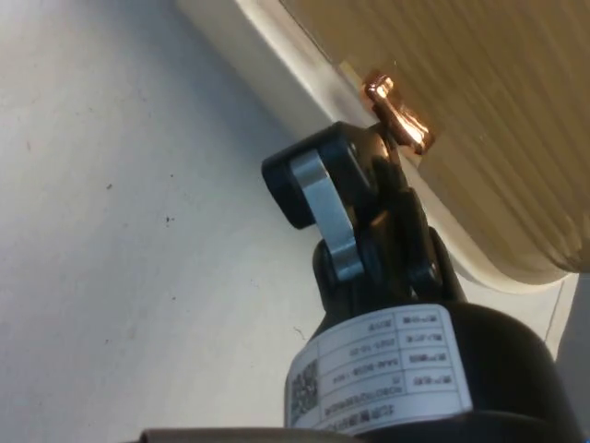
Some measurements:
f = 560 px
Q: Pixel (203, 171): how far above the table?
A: Its height is 0.0 centimeters.
